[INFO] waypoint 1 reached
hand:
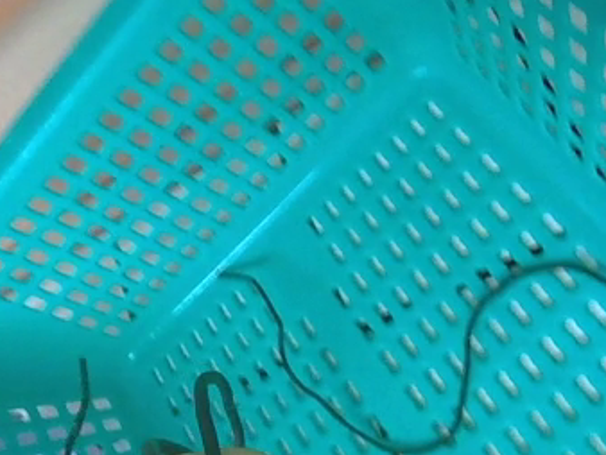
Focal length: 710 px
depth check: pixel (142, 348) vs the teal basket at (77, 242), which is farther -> pixel (142, 348)
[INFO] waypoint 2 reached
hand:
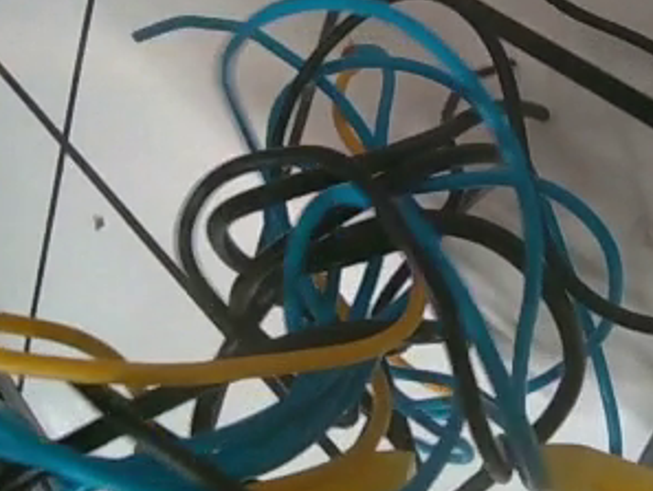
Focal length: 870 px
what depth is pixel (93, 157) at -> 26.5 centimetres
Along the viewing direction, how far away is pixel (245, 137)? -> 20.0 centimetres
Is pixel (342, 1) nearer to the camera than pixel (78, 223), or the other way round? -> pixel (342, 1)
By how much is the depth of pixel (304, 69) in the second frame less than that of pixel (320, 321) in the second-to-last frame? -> 10.0 centimetres
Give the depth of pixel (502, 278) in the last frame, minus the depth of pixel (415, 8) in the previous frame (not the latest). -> -10.1 centimetres
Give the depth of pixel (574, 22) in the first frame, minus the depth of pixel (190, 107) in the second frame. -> -4.3 centimetres
